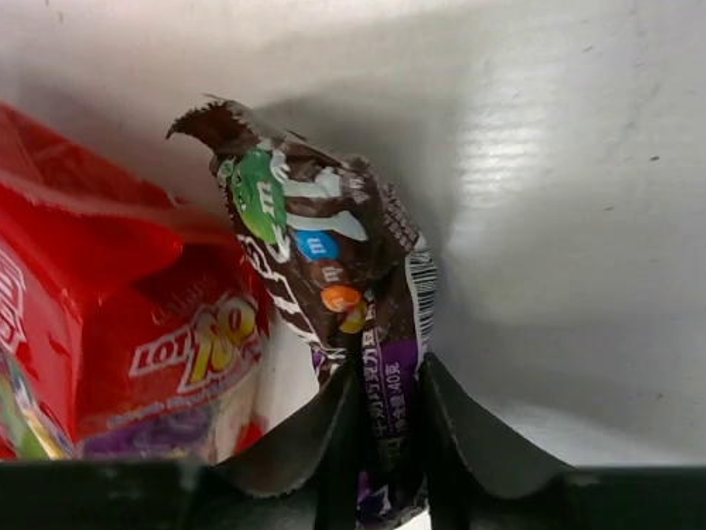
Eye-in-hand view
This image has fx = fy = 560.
(1) 9 centimetres — is pixel (557,363) closer than that to the camera? (yes/no)
Solution: no
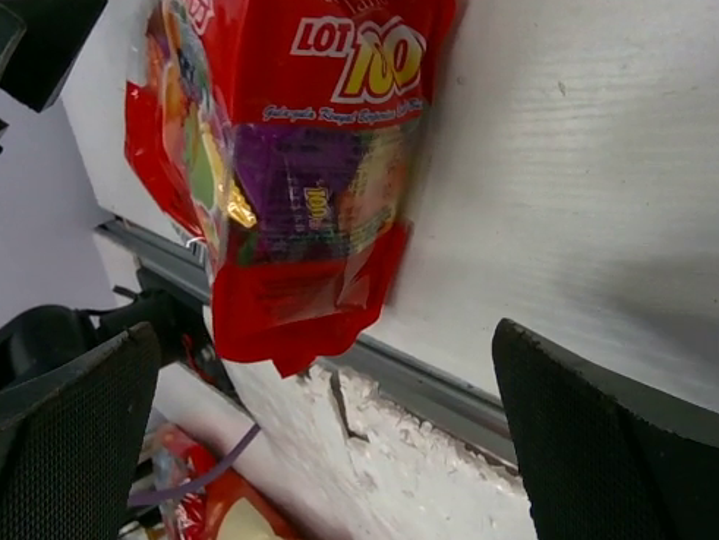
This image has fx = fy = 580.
(2) 50 centimetres — is pixel (321,373) closer than that to the camera? (yes/no)
Solution: yes
